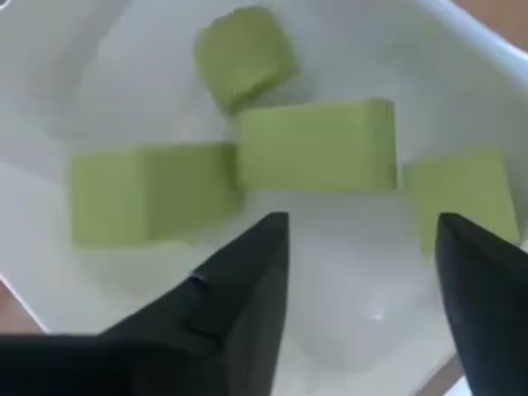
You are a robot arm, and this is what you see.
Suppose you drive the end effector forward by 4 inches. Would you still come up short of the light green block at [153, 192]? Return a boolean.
false
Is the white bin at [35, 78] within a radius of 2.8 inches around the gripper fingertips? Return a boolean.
false
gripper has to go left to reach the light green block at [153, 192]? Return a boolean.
true
